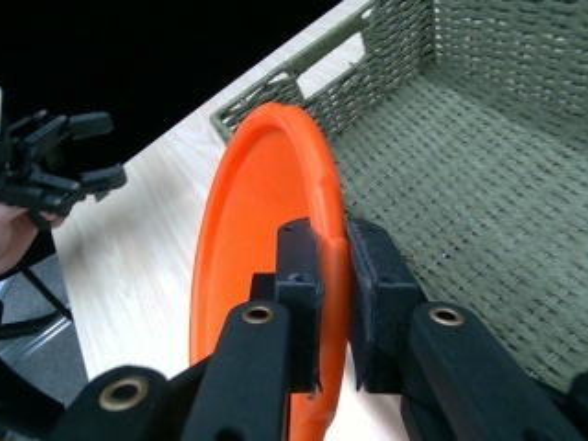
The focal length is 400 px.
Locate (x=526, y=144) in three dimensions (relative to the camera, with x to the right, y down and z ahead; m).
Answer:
(0.210, -0.069, 0.361)

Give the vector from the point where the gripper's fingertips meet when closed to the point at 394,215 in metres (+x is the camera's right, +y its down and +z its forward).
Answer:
(0.085, -0.011, 0.256)

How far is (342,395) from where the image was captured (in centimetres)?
30.0

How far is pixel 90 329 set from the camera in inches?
16.82

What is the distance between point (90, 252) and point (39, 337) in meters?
1.156

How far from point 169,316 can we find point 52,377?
1.196 m

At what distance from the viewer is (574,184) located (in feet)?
1.070

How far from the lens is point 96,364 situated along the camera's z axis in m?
0.398

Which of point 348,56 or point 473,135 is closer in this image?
point 473,135

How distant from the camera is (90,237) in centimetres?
51.6

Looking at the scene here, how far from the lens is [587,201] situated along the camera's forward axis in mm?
316

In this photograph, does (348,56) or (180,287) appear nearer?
(180,287)

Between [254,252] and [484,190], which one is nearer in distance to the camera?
[254,252]

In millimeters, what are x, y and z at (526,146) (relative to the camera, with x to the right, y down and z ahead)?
(209, -67, 361)

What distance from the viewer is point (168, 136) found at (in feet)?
1.913

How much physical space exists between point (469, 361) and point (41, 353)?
165.0 centimetres

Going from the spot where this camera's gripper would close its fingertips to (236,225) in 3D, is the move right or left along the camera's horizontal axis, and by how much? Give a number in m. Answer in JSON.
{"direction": "left", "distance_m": 0.039}

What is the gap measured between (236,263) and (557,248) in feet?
0.809

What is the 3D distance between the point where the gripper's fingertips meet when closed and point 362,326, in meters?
0.036

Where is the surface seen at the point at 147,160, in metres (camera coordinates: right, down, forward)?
(-0.209, -0.085, 0.568)

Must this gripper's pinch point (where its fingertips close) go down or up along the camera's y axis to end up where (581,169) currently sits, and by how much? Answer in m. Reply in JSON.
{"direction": "up", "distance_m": 0.048}

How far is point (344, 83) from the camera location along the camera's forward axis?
0.410 meters

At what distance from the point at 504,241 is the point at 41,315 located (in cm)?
162.5

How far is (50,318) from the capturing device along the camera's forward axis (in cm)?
138.4

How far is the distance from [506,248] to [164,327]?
0.317 metres

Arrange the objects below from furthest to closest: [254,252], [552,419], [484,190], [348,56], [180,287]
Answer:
[348,56]
[180,287]
[484,190]
[254,252]
[552,419]

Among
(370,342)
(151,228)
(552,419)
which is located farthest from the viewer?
(151,228)
